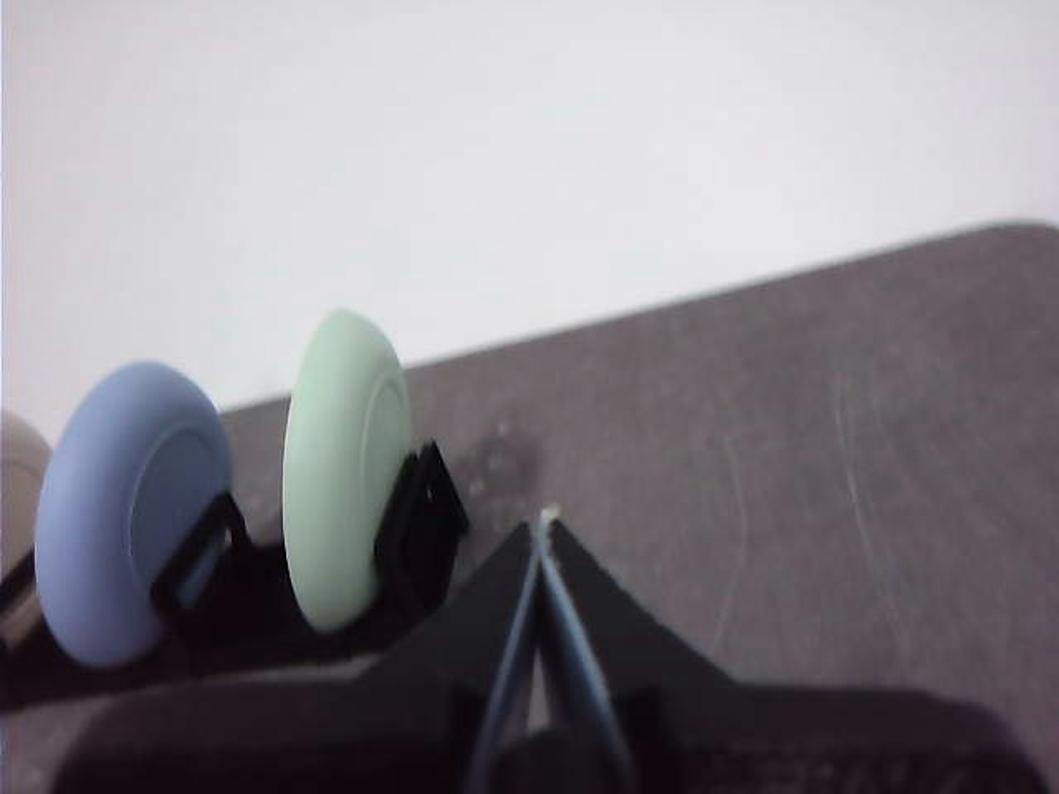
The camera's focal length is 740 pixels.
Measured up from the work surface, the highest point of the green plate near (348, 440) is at 189 millimeters.
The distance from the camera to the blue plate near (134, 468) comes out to 439 millimeters.
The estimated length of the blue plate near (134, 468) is 176 millimeters.
